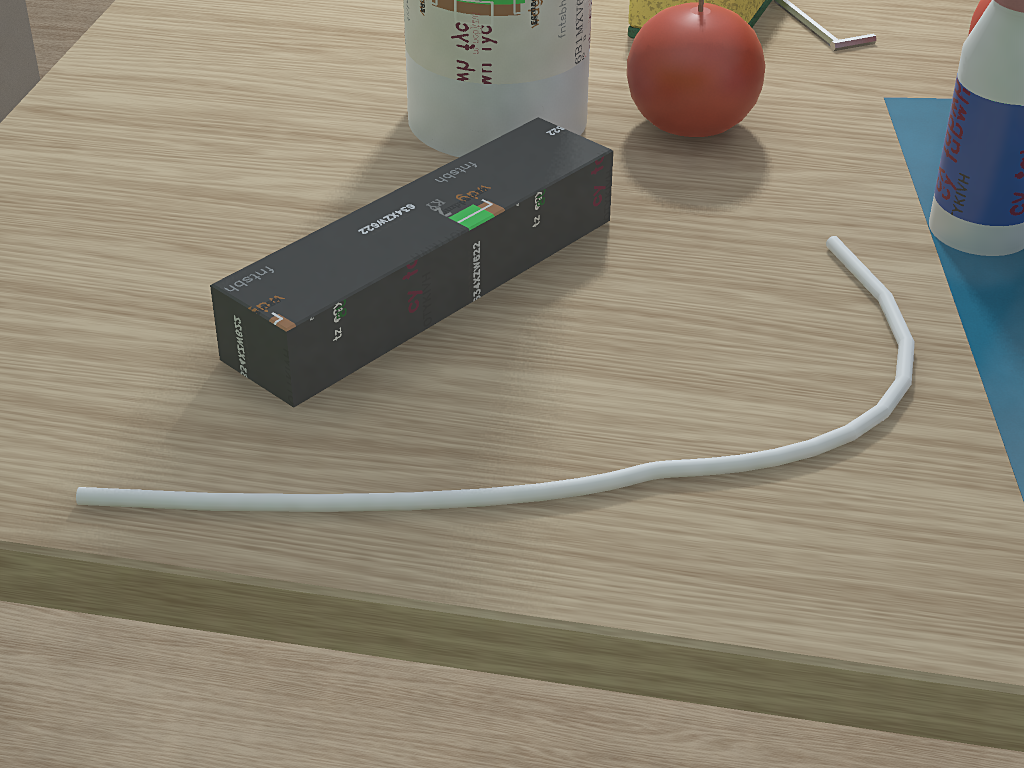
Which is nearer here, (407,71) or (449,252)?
(449,252)

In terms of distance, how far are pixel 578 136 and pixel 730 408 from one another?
158mm

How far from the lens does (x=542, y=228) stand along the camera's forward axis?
671 mm

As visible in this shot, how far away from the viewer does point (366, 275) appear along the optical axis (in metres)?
0.606

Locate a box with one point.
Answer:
(409, 259)

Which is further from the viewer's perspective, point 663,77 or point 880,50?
point 880,50

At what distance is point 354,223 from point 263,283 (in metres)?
0.053

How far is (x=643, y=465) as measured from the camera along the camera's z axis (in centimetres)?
56.5

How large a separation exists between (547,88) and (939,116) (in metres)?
0.202

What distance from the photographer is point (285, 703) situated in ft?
5.342

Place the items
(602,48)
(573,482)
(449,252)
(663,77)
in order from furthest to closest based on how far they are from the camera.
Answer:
(602,48)
(663,77)
(449,252)
(573,482)

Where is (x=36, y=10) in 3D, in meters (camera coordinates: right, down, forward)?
(-0.879, -0.690, 2.953)

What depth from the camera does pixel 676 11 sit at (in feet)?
2.441

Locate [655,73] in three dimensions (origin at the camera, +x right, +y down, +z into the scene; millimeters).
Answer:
(66, -143, 736)

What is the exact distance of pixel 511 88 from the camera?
0.727 meters

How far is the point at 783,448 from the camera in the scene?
57.3 cm

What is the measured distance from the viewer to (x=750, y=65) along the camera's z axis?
73.7cm

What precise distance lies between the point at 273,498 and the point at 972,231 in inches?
12.81
